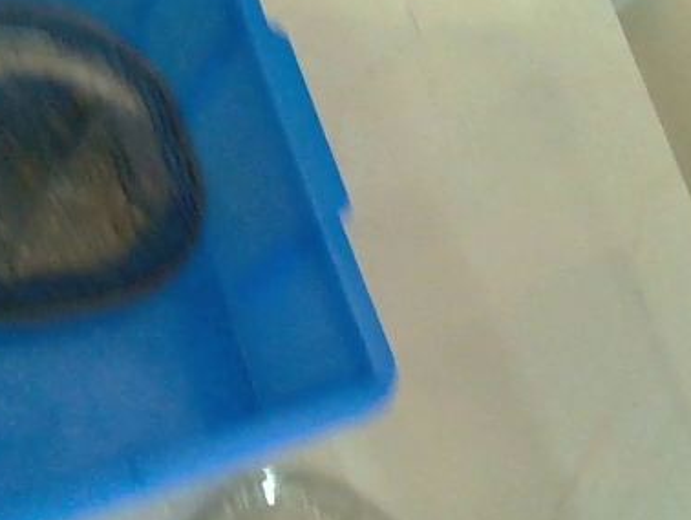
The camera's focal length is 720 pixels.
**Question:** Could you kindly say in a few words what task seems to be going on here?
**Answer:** Unclear; possibly moving items into or out of a container

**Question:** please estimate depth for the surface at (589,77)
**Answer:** 59.3cm

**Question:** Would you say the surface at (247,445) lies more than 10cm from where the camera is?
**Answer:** Yep

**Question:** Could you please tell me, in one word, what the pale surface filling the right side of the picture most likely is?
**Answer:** Table

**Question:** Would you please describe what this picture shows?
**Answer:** A blurry close view from above shows the corner of a blue plastic tray or bin holding a dark-rimmed rounded object, on a pale surface with part of a clear, shiny object at the bottom edge.

